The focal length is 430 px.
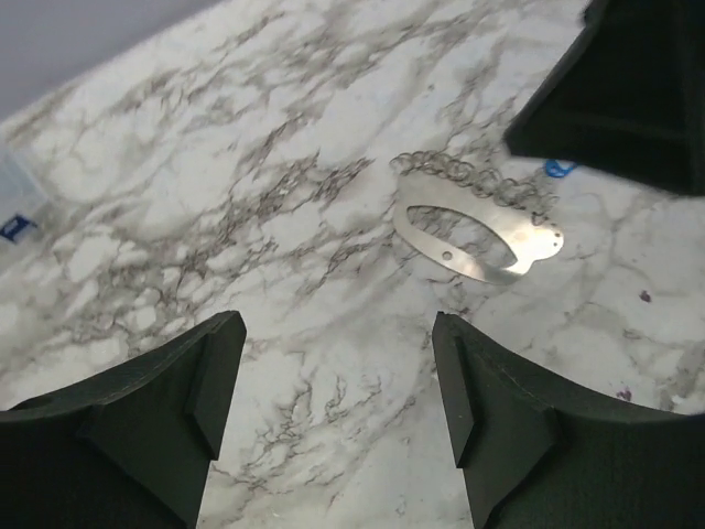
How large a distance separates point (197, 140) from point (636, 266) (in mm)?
433

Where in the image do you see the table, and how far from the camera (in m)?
(220,187), 0.432 m

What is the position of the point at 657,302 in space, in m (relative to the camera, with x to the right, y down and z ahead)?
(0.230, 0.025, 0.327)

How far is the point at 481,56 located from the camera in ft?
1.460

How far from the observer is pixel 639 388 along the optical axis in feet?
1.004

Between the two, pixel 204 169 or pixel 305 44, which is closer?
pixel 204 169

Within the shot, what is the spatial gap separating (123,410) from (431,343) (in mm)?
285

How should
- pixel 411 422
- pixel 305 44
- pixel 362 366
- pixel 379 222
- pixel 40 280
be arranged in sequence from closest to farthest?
pixel 411 422
pixel 362 366
pixel 379 222
pixel 40 280
pixel 305 44

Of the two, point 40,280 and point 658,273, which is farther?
point 40,280

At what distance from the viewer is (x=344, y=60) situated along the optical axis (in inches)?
18.63

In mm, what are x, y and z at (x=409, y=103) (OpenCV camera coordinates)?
(54, -169, 437)

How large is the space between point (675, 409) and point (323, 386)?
253 mm

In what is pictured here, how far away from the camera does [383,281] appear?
36.7 centimetres

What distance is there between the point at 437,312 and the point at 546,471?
11.10 inches

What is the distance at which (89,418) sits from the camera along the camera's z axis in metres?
0.067

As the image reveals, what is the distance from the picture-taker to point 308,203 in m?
0.409

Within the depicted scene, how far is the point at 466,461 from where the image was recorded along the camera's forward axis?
118 mm

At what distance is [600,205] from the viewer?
14.30 inches
